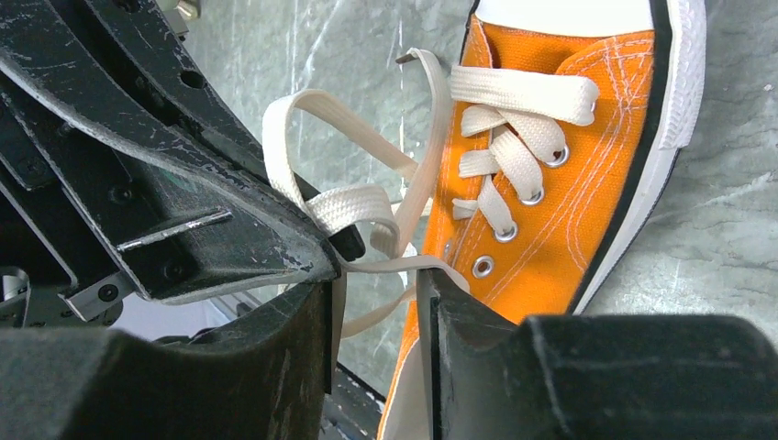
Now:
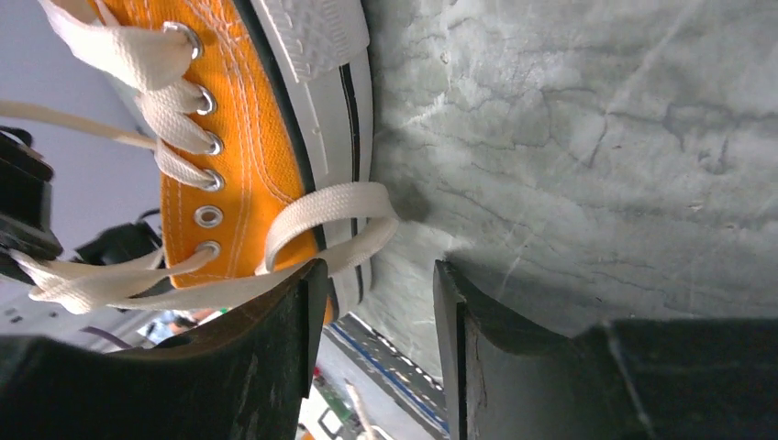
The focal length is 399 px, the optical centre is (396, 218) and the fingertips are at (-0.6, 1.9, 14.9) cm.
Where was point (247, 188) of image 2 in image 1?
[537, 243]
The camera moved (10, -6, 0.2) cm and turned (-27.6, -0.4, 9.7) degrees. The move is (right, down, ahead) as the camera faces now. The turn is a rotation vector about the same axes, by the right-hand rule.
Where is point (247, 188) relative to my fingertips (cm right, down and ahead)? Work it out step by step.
Same point in image 1: (537, 243)
Lens distortion: small
Corrected for the turn = (537, 243) rotated by (27.6, 0.4, -9.7) degrees = (540, 12)
Parallax in x = 540 - 247 = 293 px
Pixels from centre = 540 - 396 = 144 px
Depth = (focal length * move right - pixels from centre * move ahead) / parallax = (399 * 10 - 144 * 0.2) / 293 = (3990 - 28.8) / 293 = 3961.2 / 293 = 13.5 cm
Right of the camera = (x - centre x) * depth / focal length = (247 - 396) * 13.5 / 399 = -5.0 cm
Down from the camera = (y - centre y) * depth / focal length = (188 - 218) * 13.5 / 399 = -1.0 cm
From the fingertips = (right, down, depth) - fingertips = (-5.0, -1.0, 13.5) - (-0.6, 1.9, 14.9) = (-4.4, -2.9, -1.4) cm
Between the fingers? no
